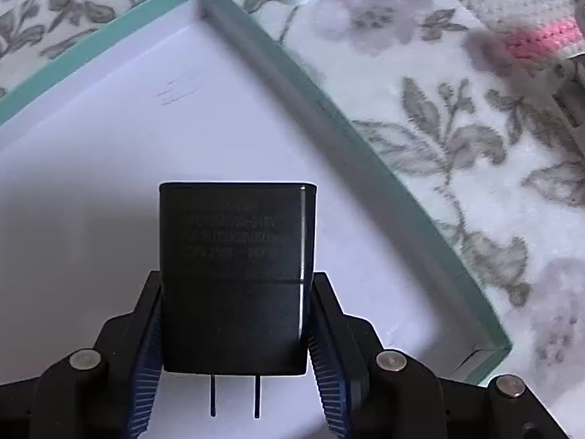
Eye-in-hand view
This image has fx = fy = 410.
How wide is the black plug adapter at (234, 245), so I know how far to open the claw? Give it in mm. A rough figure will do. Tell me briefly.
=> Looks like 38 mm.
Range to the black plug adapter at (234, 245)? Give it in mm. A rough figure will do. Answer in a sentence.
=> It's roughly 100 mm from the lens.
